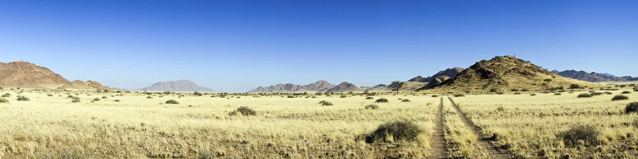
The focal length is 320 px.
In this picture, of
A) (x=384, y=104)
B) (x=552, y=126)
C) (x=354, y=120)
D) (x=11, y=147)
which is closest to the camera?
(x=11, y=147)

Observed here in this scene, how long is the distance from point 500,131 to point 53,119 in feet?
73.3

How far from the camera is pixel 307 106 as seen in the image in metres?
35.6

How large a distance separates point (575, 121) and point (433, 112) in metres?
10.3

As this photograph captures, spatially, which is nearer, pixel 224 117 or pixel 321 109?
pixel 224 117

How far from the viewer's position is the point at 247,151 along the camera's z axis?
11.0 meters

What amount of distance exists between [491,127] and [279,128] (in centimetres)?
1014

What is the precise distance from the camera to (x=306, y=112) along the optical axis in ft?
87.7

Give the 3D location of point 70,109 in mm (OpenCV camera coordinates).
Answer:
(-19716, 2404, 25031)

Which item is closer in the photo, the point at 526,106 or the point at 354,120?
the point at 354,120

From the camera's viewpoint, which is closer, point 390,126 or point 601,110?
point 390,126

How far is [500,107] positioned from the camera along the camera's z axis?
26.5 m

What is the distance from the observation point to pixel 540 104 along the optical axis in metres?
31.6

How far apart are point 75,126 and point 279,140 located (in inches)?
424

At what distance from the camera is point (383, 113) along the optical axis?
25.0m

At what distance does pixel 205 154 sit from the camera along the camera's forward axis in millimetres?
9820

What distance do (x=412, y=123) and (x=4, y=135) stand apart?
54.8 ft

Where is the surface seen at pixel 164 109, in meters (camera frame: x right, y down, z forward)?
(-15.11, 2.91, 30.94)

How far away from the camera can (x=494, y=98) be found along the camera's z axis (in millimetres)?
48406

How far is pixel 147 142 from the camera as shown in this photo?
12.2 metres

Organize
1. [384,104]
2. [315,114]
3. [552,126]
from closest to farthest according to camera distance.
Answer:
[552,126] < [315,114] < [384,104]

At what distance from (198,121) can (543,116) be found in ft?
72.5

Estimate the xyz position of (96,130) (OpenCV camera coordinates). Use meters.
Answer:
(-10.25, 2.36, 14.51)
